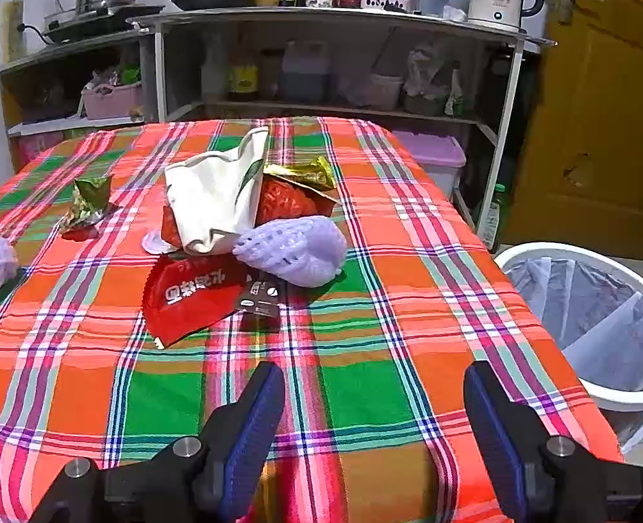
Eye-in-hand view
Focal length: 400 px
Question: The spot at pixel (x=43, y=330) and the spot at pixel (x=447, y=64): which of them is farther from the lens?
Answer: the spot at pixel (x=447, y=64)

Question: Estimate the distance from the camera to the spot at pixel (x=501, y=77). Measure in centimeters. Roughly is fine. Say it as you would aloud.
Answer: one hundred seventeen centimetres

Question: Is the separation between the spot at pixel (x=537, y=453) and the camera under 20 centimetres? Reply YES or NO.
Answer: YES

Question: Work out how far the spot at pixel (x=104, y=129) is from the camera's viewpoint. Measure in centimeters. Roughly is fine. Say it as you would aloud.
Answer: one hundred seven centimetres

Question: Along the viewing direction, how far away is the spot at pixel (x=290, y=71) (centimeters)? Roughly is fine. Say it as you would aloud.
Answer: one hundred twenty-three centimetres

